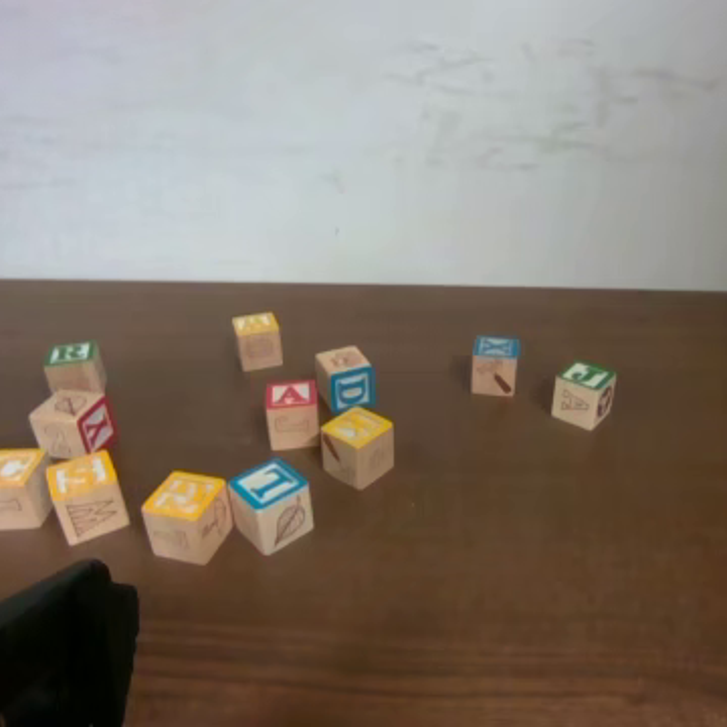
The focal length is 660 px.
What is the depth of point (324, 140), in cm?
57.3
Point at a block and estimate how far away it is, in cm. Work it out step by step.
Pixel: (186, 507)
Edge pixels: (142, 508), (231, 525)
Span in pixels = sqrt((231 - 142)^2 + (525 - 508)^2) = 91 px
True span: about 4.3 cm
Distance from the camera = focal length * true span / span in pixels = 660 * 4.3 / 91 = 31.2 cm
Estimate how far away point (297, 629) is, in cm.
29.1
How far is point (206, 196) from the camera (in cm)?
59.6
